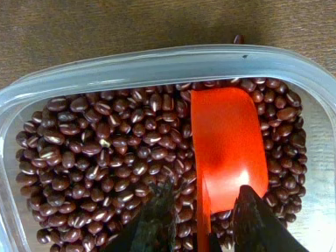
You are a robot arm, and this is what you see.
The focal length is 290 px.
- fingertip-to-red scoop near (227, 143) distance: 2.6 cm
